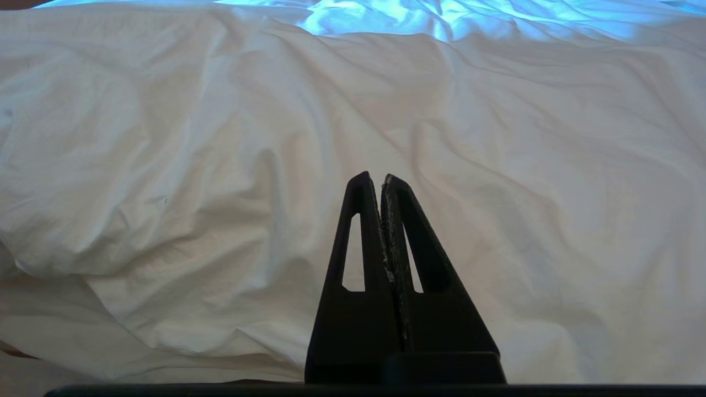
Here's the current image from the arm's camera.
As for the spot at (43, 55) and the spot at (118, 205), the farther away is the spot at (43, 55).
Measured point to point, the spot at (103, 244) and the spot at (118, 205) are 1.3 in apart.
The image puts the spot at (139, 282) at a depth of 10.4 in.
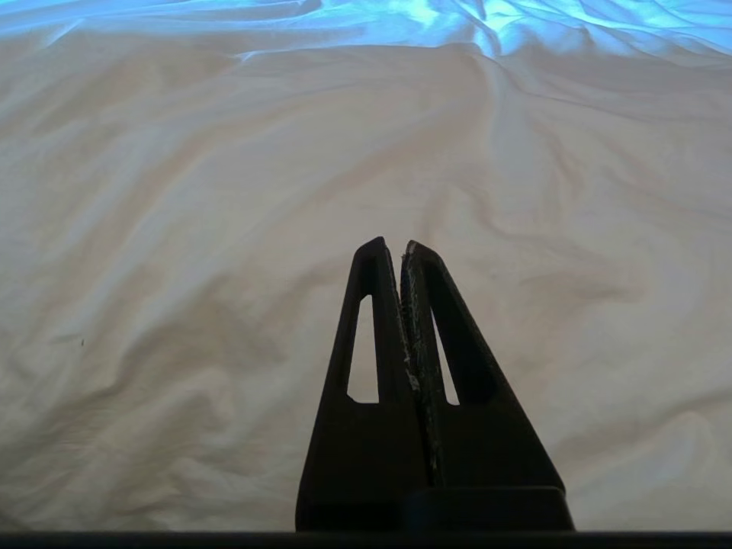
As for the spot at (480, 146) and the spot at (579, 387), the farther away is the spot at (480, 146).
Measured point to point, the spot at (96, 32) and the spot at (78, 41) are 0.9 in apart.
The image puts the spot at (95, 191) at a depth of 13.0 in.
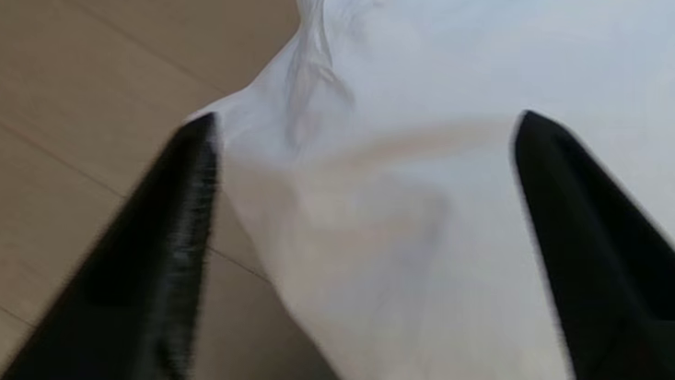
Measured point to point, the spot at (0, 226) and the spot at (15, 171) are 3.0 in apart.
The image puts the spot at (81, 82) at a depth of 31.0 in.
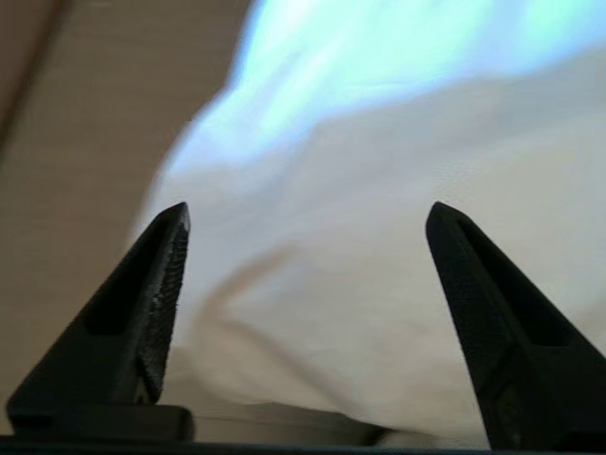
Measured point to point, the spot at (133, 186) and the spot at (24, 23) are 20.1 in apart.
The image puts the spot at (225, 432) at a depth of 30.3 in.
